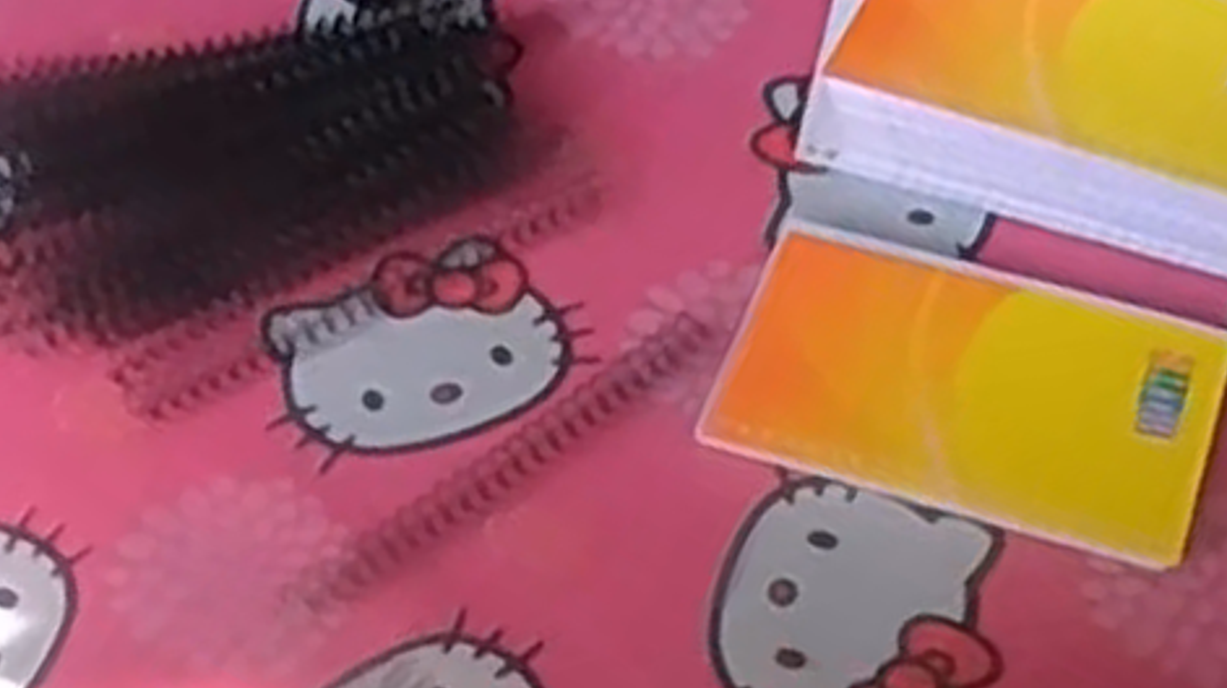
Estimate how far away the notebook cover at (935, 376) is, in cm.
52.5
